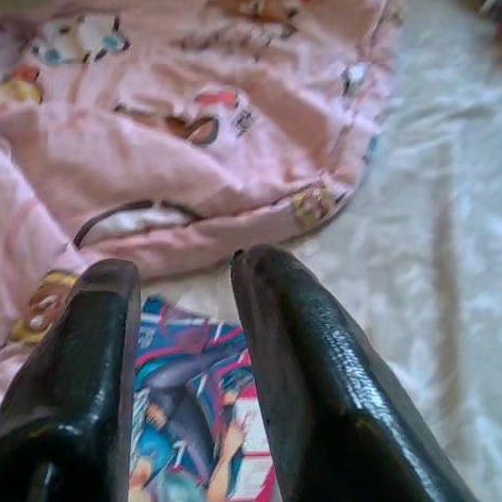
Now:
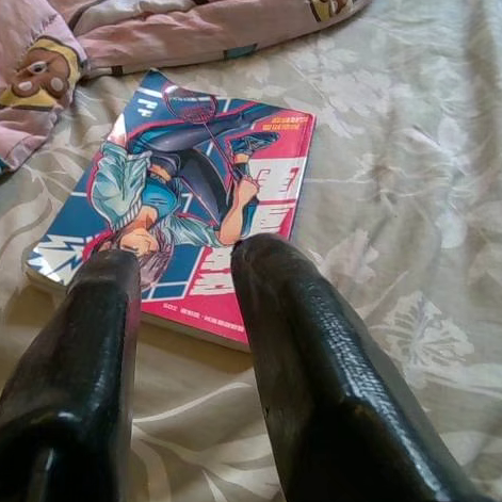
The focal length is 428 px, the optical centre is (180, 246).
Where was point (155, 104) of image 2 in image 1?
[153, 331]
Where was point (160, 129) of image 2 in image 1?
[157, 361]
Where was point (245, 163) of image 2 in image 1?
[232, 404]
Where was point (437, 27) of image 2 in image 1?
[411, 226]
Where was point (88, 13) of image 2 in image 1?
[96, 228]
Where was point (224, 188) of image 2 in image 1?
[212, 435]
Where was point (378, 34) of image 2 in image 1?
[358, 232]
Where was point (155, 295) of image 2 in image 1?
out of view
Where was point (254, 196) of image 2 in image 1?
[240, 446]
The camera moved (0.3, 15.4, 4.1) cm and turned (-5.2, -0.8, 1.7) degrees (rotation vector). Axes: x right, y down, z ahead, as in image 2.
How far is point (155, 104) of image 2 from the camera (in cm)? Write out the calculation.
Match in image 1: (153, 331)
Lens distortion: small
Corrected for the turn = (153, 331) rotated by (5.2, 0.8, -1.7) degrees = (161, 292)
Shift in y = 292 - 104 = 188 px
Pixels from centre = 292 - 246 = 46 px
Depth = (focal length · move down - pixels from centre · move ahead) / shift = (428 · 15.4 - 46 · 4.1) / 188 = (6591.2 - 188.6) / 188 = 6402.6 / 188 = 34.1 cm
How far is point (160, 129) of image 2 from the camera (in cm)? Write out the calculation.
Match in image 1: (157, 361)
Lens distortion: small
Corrected for the turn = (157, 361) rotated by (5.2, 0.8, -1.7) degrees = (166, 321)
Shift in y = 321 - 129 = 192 px
Pixels from centre = 321 - 246 = 75 px
Depth = (focal length · move down - pixels from centre · move ahead) / shift = (428 · 15.4 - 75 · 4.1) / 192 = (6591.2 - 307.5) / 192 = 6283.7 / 192 = 32.7 cm
